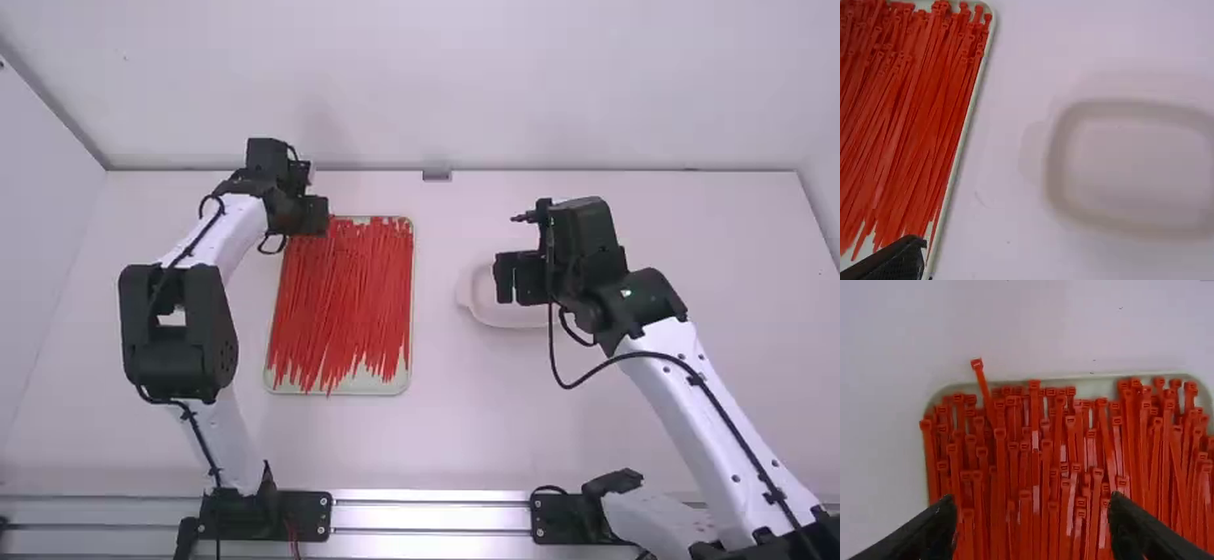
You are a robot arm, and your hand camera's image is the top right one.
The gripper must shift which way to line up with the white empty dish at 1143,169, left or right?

Right.

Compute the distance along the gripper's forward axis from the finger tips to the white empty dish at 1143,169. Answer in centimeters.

21.3 centimeters.

